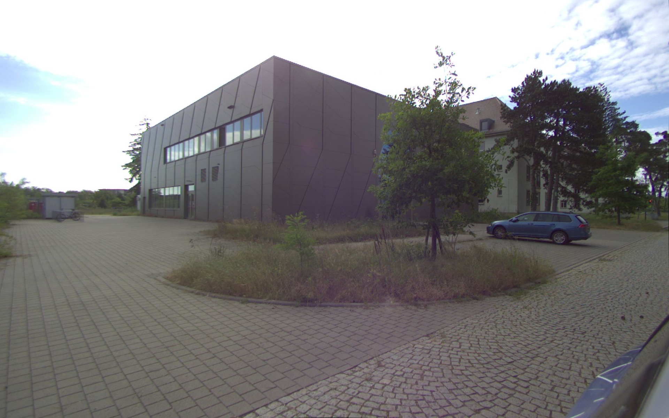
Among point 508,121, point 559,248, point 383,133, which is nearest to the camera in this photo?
point 383,133

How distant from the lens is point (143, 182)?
137 feet

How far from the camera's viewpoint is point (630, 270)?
28.9 feet

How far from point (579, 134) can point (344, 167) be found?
30.5m

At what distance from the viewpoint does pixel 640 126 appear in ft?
211

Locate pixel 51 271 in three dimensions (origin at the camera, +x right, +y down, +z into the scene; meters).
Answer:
(-6.12, 1.40, 7.60)

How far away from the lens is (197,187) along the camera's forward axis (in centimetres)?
2926

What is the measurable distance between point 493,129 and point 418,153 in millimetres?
45951

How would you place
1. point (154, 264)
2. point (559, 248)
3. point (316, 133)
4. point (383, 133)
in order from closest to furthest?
point (154, 264) < point (383, 133) < point (559, 248) < point (316, 133)

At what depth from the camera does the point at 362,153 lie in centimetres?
2592

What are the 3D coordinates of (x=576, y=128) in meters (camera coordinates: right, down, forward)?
(27.72, -8.34, 38.84)

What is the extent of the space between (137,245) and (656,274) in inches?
593

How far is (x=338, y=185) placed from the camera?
24.2m

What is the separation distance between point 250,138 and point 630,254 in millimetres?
19804

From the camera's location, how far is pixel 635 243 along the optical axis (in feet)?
54.2

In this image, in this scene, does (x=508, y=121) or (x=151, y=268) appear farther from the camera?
(x=508, y=121)

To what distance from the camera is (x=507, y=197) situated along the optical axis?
48.0 metres

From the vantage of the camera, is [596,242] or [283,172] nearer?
[596,242]

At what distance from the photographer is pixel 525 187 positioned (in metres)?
48.4

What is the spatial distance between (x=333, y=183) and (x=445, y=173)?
51.9ft

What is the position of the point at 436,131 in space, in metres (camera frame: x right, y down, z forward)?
(2.99, -1.99, 9.78)

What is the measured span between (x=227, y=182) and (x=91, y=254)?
15242mm

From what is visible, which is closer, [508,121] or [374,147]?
[374,147]
